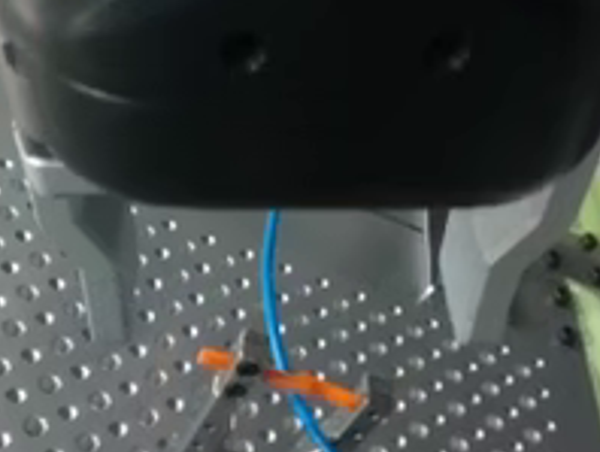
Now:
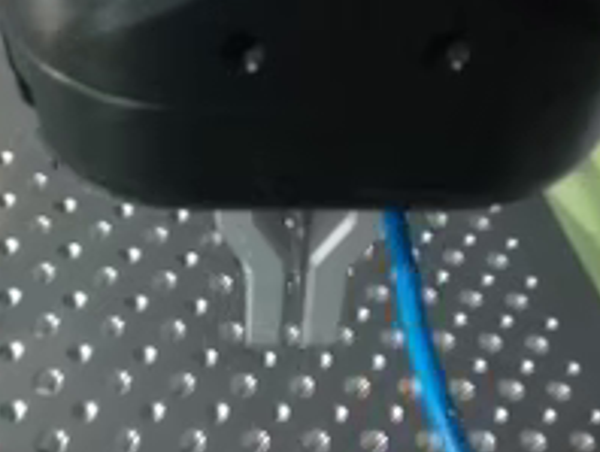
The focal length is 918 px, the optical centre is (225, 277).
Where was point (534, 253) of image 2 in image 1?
[561, 405]
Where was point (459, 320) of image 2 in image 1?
[478, 434]
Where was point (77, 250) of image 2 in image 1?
[203, 299]
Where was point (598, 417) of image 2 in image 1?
out of view
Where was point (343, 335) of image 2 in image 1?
[381, 415]
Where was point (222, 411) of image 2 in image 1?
[273, 436]
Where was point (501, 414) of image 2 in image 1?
out of view
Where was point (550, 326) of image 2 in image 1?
out of view
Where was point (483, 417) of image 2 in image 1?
out of view
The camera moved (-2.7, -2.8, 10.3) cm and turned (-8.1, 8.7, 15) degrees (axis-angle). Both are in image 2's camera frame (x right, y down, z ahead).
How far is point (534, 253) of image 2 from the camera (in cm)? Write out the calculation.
Same point in image 1: (561, 405)
Lens distortion: small
Corrected for the turn = (561, 405) rotated by (8.1, -8.7, -15) degrees = (414, 204)
Shift in x = 414 - 534 = -120 px
Pixels from centre = 414 - 225 = 189 px
Depth = (focal length * move right - pixels from centre * move ahead) / shift = (918 * (-2.7) - 189 * 10.3) / (-120) = (-2478.6 - 1946.7) / (-120) = -4425.3 / (-120) = 36.9 cm
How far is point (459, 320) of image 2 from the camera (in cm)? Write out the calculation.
Same point in image 1: (478, 434)
Lens distortion: small
Corrected for the turn = (478, 434) rotated by (8.1, -8.7, -15) degrees = (346, 251)
Shift in x = 346 - 459 = -113 px
Pixels from centre = 346 - 225 = 121 px
Depth = (focal length * move right - pixels from centre * move ahead) / shift = (918 * (-2.7) - 121 * 10.3) / (-113) = (-2478.6 - 1246.3) / (-113) = -3724.9 / (-113) = 33.0 cm
